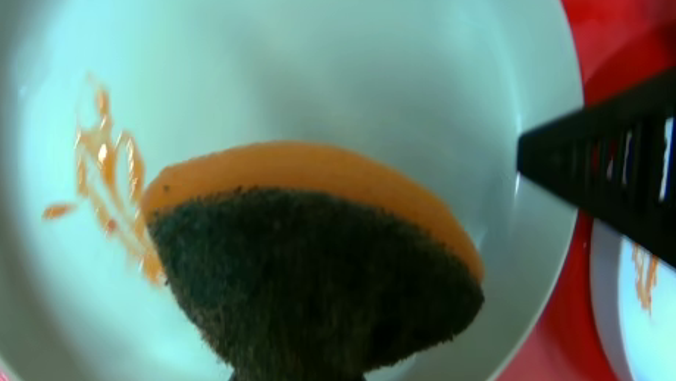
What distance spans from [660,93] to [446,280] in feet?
0.297

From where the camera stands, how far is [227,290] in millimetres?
72

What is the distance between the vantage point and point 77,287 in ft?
0.422

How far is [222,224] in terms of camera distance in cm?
7.3

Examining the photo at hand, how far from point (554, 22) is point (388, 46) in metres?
0.058

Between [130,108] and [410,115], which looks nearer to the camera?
[130,108]

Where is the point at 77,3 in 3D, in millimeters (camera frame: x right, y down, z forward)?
(-70, -50, 123)

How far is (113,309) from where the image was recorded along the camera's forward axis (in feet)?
0.436

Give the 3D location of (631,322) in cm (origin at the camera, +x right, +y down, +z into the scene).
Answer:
(12.3, 5.6, 21.0)

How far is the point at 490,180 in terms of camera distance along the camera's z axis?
177 millimetres

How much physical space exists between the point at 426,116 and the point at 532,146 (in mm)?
37

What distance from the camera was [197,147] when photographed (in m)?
0.137

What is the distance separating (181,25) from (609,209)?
0.135m

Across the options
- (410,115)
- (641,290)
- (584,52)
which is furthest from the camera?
(641,290)

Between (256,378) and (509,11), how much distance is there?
0.489ft

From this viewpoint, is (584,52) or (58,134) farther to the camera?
(584,52)

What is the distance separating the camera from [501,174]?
0.178m

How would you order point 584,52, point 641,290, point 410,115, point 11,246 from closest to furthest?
1. point 11,246
2. point 410,115
3. point 584,52
4. point 641,290

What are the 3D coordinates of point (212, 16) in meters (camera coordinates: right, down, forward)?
(-0.037, -0.050, 0.136)

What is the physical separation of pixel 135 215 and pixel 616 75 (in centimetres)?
18.6

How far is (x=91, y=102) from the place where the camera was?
12.6cm

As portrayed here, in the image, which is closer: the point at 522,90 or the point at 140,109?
the point at 140,109

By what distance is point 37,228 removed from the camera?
0.124m
